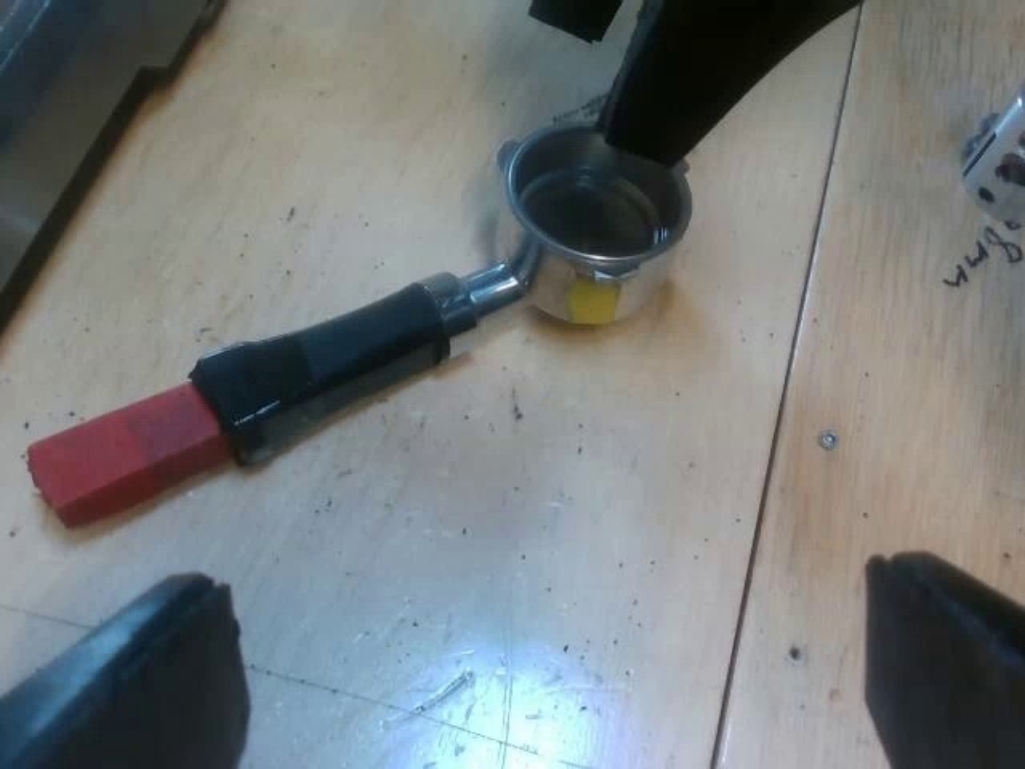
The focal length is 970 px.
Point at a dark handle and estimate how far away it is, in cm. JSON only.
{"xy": [273, 388], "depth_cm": 26.7}
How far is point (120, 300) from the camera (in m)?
0.30
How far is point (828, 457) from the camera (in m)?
0.31
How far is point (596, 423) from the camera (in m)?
0.31
